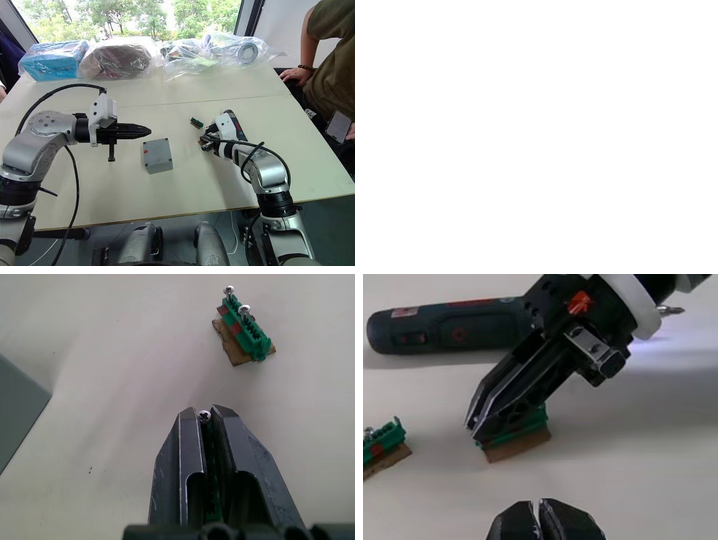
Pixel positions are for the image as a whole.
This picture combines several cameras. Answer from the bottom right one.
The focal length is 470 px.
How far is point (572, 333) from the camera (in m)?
0.251
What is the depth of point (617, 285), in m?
0.239
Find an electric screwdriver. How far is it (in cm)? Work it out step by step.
Pixel: (465, 325)
Edge pixels: (447, 303), (450, 352)
Span in pixels = sqrt((450 - 447)^2 + (352 - 303)^2) = 49 px
Physical span: about 3.5 cm
Depth = focal length * physical span / span in pixels = 470 * 3.5 / 49 = 33.6 cm
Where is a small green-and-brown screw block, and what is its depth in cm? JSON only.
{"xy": [512, 435], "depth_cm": 30.0}
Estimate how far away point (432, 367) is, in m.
0.367
